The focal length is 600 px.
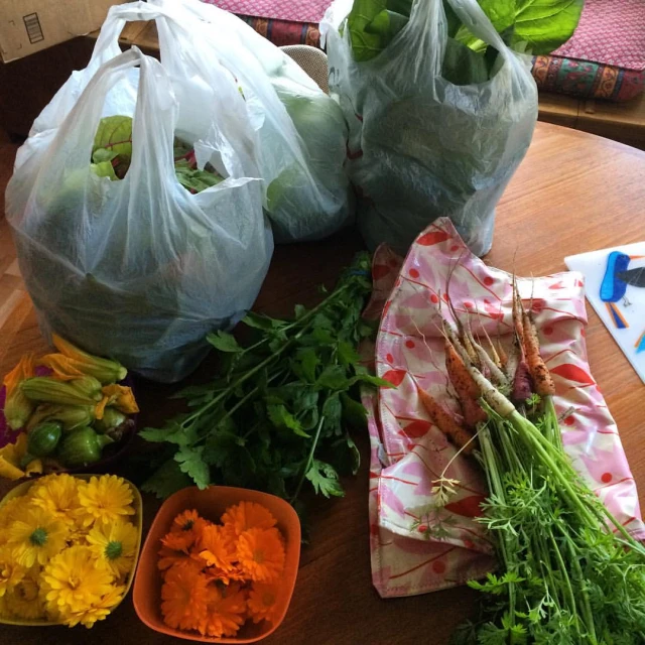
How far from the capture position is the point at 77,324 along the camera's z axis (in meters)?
0.61

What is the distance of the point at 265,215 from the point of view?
2.37ft

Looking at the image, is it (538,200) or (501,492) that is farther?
(538,200)

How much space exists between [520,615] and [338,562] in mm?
173

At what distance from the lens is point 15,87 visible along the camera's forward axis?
5.54ft

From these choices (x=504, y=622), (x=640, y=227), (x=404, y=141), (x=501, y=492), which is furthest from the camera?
(x=640, y=227)

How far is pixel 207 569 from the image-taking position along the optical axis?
0.50m

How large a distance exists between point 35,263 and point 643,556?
63 centimetres

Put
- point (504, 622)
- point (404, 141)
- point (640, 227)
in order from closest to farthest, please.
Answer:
1. point (504, 622)
2. point (404, 141)
3. point (640, 227)

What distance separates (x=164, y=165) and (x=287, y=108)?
0.24 m

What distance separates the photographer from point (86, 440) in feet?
1.83

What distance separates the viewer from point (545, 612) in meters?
0.49

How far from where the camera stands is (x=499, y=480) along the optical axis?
58 centimetres

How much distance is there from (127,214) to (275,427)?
9.9 inches

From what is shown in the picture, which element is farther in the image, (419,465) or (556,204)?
(556,204)

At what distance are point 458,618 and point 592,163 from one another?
0.71 m

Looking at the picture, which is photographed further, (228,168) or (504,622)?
(228,168)

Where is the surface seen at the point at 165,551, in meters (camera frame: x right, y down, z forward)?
(-0.14, 0.20, 0.52)

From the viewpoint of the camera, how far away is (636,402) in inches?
26.9

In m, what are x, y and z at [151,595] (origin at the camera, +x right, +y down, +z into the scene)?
(-0.15, 0.23, 0.51)

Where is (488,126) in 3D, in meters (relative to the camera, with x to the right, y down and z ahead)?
(0.18, -0.21, 0.64)

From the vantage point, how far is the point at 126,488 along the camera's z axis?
1.75ft

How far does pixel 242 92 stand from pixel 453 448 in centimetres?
45
